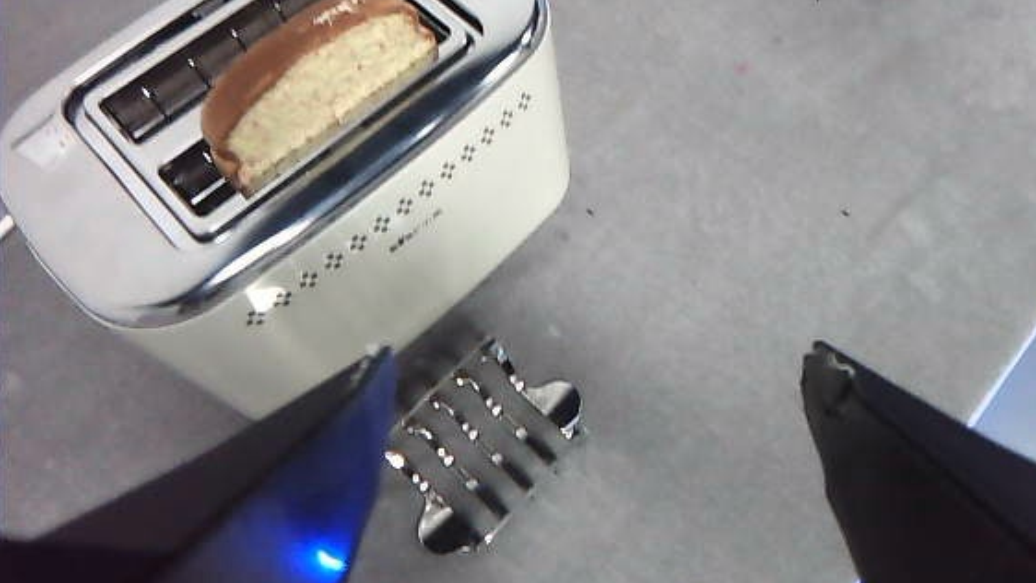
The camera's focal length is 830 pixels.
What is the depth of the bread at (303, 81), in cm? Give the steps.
Real span ≈ 9.9 cm
Edges: (210, 147), (411, 6)
Span in pixels = √((411 − 210)² + (147 − 6)²) = 246 px
Depth = focal length × real span ÷ span in pixels = 830 × 9.9 ÷ 246 = 33.4 cm
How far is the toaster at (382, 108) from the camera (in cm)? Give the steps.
Real span ≈ 24.3 cm
Edges: (84, 308), (545, 0)
Span in pixels = √((545 − 84)² + (308 − 0)²) = 554 px
Depth = focal length × real span ÷ span in pixels = 830 × 24.3 ÷ 554 = 36.4 cm
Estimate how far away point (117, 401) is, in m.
0.509
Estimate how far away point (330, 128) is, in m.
0.374
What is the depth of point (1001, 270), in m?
0.520
